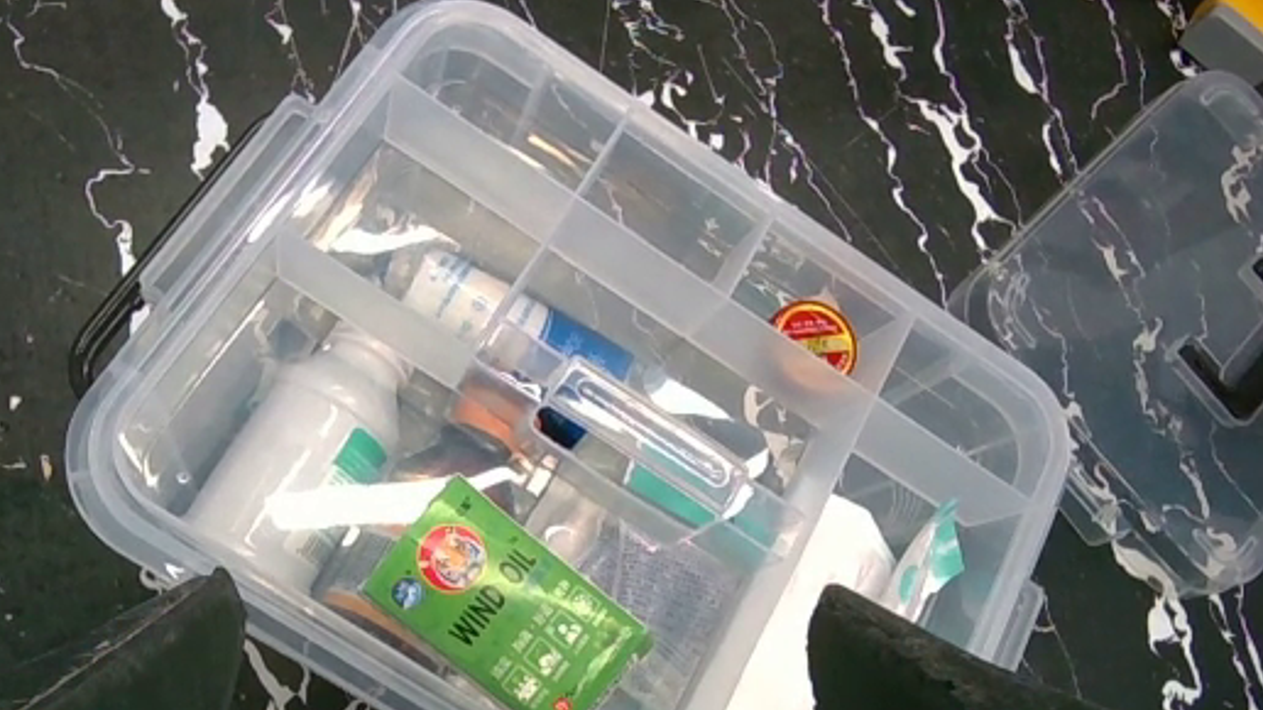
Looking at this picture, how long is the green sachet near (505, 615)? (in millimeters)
58 mm
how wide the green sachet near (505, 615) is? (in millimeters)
33 mm
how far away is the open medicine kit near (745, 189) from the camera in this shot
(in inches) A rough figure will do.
10 in
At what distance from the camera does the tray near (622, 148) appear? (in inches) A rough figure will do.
10 in
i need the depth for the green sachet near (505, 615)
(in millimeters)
208 mm
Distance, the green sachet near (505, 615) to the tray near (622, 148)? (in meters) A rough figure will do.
0.12 m
